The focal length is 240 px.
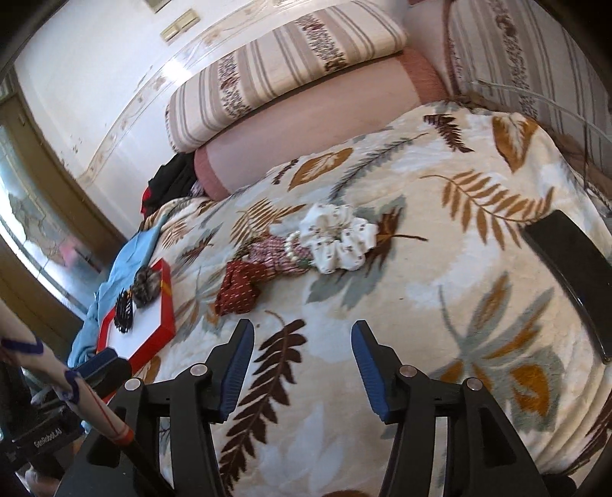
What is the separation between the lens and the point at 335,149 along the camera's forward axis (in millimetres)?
504

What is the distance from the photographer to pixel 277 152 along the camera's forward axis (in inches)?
23.32

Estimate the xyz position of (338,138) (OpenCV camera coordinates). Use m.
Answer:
(0.094, -0.325, 0.544)

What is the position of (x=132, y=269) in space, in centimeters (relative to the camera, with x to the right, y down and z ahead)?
(-56.5, 1.7, 64.0)

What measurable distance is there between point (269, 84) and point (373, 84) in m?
0.260

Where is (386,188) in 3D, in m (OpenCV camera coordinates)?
(0.119, -0.107, 0.306)

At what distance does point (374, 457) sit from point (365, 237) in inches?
7.96

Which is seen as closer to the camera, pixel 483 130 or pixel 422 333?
pixel 422 333

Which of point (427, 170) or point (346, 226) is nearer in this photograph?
point (346, 226)

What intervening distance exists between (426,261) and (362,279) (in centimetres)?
6.7

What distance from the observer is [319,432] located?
0.481ft

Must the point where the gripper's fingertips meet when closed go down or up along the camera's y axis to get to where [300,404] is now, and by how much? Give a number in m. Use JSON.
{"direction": "down", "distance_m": 0.079}

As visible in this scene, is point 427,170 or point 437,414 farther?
point 427,170

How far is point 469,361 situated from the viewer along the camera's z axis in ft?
0.412

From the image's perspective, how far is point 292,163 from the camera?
573 mm

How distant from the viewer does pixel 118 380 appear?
0.113 m

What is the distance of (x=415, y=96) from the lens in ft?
1.426

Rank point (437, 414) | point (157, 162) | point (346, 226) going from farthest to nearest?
point (157, 162), point (346, 226), point (437, 414)

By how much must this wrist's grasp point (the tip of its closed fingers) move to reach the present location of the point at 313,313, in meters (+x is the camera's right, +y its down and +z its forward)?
(0.010, 0.012, 0.102)

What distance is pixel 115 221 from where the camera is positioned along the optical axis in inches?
43.21

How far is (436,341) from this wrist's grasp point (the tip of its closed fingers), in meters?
0.106

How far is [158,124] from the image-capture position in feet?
2.495

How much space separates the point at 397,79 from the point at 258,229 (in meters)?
0.518

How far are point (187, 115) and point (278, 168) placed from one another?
13.29 inches

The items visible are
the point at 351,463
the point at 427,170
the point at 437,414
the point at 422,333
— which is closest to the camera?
the point at 437,414

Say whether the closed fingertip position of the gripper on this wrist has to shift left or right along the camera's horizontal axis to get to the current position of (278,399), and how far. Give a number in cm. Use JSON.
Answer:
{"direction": "left", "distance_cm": 2.2}

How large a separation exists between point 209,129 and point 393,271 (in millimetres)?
610
